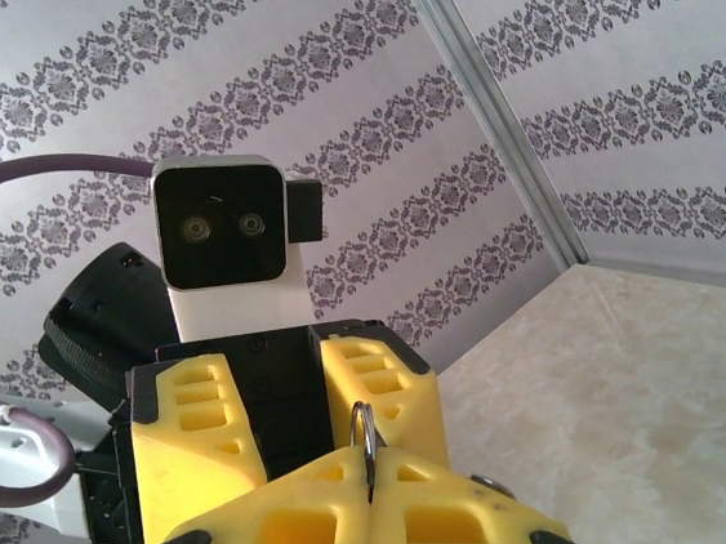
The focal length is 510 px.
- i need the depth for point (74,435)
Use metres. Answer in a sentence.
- Measured from the camera, point (74,435) is 0.278 metres away.
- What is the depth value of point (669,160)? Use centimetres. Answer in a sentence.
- In camera coordinates, point (669,160) has a depth of 57.1 centimetres.
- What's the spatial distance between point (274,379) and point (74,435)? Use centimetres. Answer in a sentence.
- Point (74,435) lies at a distance from point (274,379) of about 17.2 centimetres.
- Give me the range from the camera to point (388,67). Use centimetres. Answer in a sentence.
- Point (388,67) appears at a camera distance of 73.9 centimetres.
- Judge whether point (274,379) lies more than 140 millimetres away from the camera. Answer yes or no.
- yes
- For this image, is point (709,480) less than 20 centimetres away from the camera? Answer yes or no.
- no
